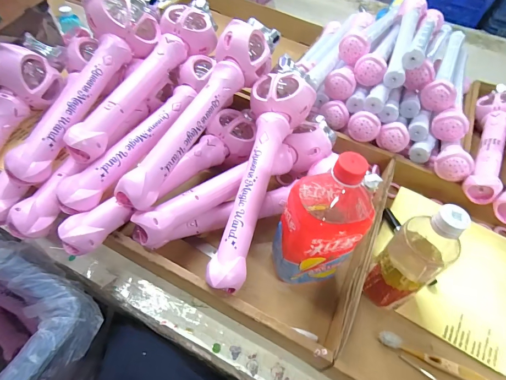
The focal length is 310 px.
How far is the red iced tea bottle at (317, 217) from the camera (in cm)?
37.7
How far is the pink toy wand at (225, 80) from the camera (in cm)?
44.5
